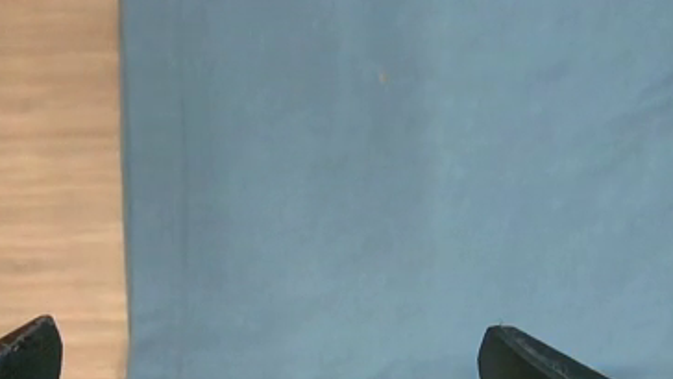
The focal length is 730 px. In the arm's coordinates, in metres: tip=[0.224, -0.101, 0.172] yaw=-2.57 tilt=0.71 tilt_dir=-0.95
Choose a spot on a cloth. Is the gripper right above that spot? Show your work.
Cloth: at (522, 63)
Where the gripper would land: (295, 226)
Error right in the picture: about 0.090 m
Error up in the picture: about 0.067 m
Picture right, in the arm's axes = (cos(yaw), sin(yaw)) = (cos(-2.57), sin(-2.57)) = (-0.841, -0.541)
Picture up, in the arm's axes = (-sin(yaw), cos(yaw)) = (0.541, -0.841)
Move = error right * picture right + error up * picture up = 0.090 * (-0.841, -0.541) + 0.067 * (0.541, -0.841) = (-0.039, -0.105) m
Target = tip + move = (0.224, -0.101) + (-0.039, -0.105) = (0.185, -0.206) m
Distance to move = sqrt((-0.039)^2 + (-0.105)^2) = 0.112 m
Lined up (within 0.02 m)? 0.112 >= 0.02, so no
